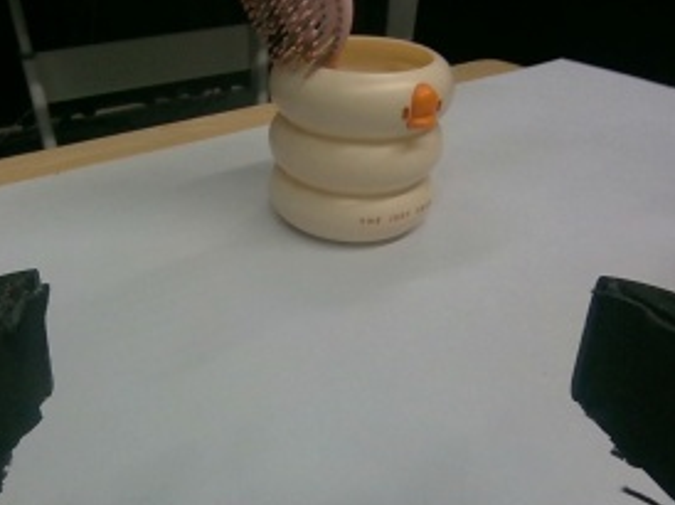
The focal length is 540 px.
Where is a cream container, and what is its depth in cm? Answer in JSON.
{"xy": [353, 131], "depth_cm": 27.4}
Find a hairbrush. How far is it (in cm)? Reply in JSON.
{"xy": [299, 8], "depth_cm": 26.0}
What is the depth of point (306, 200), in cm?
30.9
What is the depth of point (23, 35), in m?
1.450
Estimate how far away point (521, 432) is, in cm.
21.4
